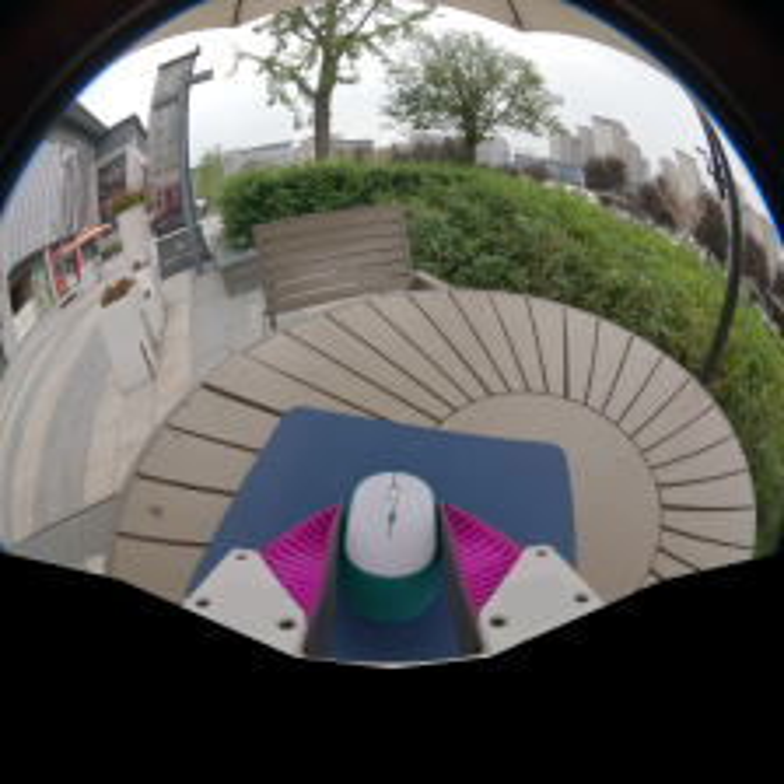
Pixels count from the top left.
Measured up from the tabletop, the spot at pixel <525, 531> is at 0.0cm.
